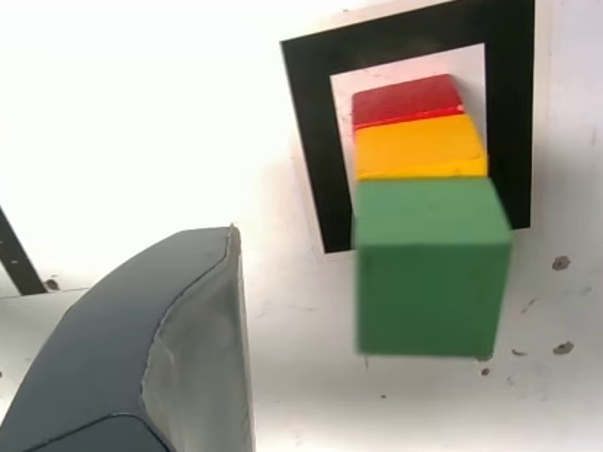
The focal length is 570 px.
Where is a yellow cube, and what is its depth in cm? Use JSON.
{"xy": [419, 153], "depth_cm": 18.4}
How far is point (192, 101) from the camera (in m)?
0.26
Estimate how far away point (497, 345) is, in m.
0.31
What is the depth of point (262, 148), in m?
0.27
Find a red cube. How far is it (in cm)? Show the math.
Position in the image: (406, 101)
Opposite edges: (351, 109), (461, 93)
Span in pixels = sqrt((461 - 351)**2 + (109 - 93)**2) = 111 px
Actual span ~ 4.1 cm
Distance from the camera = focal length * actual span / span in pixels = 570 * 4.1 / 111 = 21.1 cm
